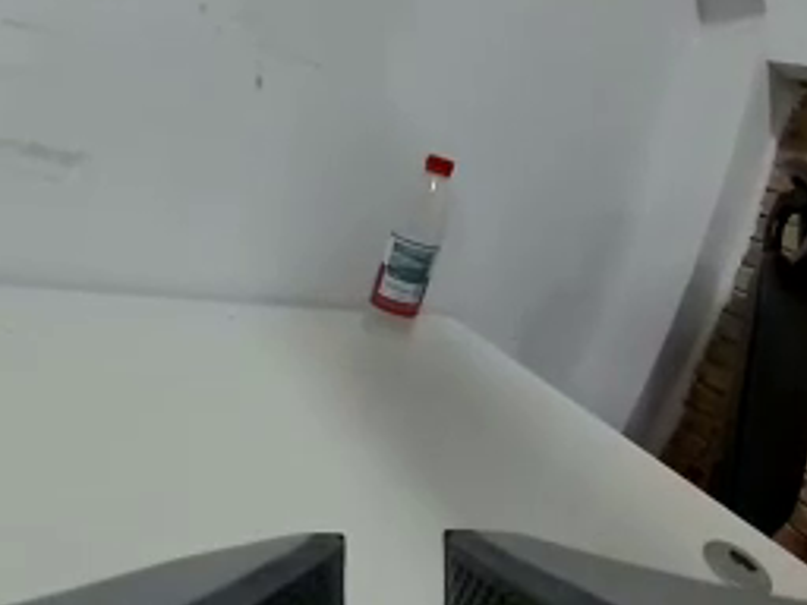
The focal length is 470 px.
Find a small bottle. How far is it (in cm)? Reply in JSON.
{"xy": [408, 259], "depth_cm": 56.3}
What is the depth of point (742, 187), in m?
0.90
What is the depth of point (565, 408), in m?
0.55
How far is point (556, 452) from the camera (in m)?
0.44
